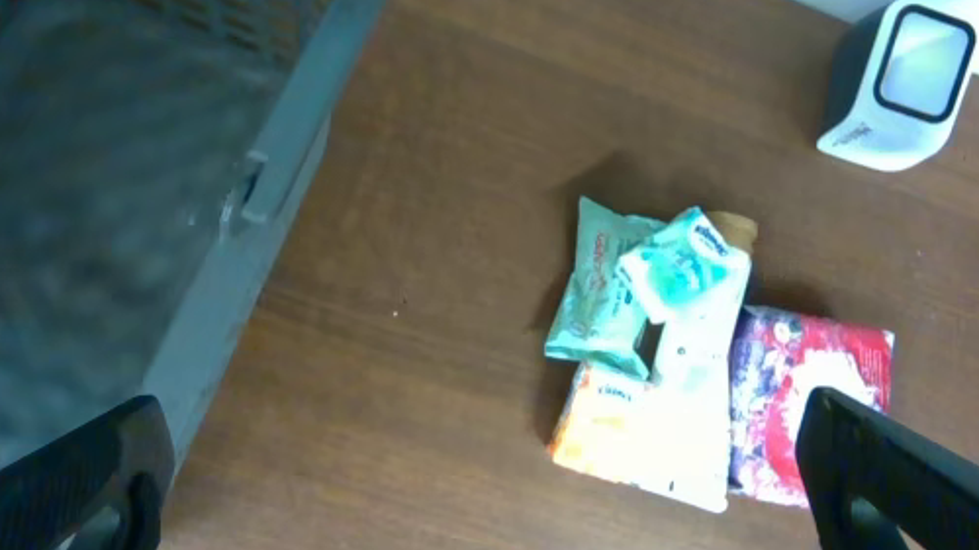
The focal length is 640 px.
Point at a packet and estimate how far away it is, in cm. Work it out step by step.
Position in the image: (598, 325)
Edges: (595, 364), (630, 215)
Span in the image = √((630 − 595)² + (364 − 215)²) = 153 px
True span ≈ 11.7 cm
Distance = focal length × true span / span in the image = 640 × 11.7 / 153 = 48.9 cm
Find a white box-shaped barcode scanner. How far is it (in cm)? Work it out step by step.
Position in the image: (903, 53)
Edges: (871, 167), (921, 3)
Span in the image = √((921 − 871)² + (167 − 3)²) = 171 px
True span ≈ 14.1 cm
Distance = focal length × true span / span in the image = 640 × 14.1 / 171 = 52.8 cm
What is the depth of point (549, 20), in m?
0.548
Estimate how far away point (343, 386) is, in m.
0.454
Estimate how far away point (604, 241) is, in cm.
47.9
